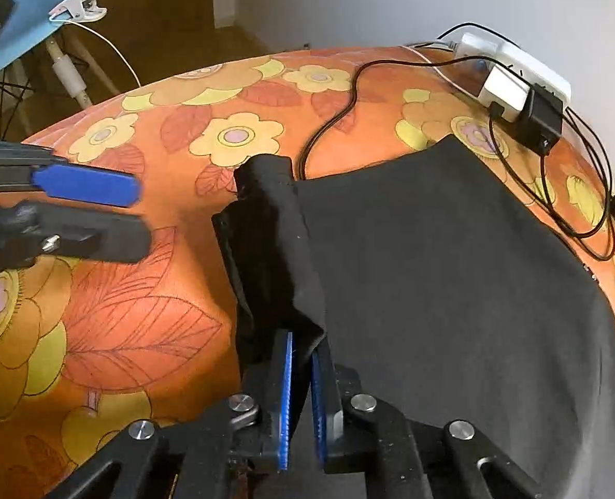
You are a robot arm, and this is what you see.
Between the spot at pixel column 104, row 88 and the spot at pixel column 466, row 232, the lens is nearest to the spot at pixel column 466, row 232.
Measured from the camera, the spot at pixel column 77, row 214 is 8.0 cm away.
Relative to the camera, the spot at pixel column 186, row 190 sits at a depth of 18.1 cm.
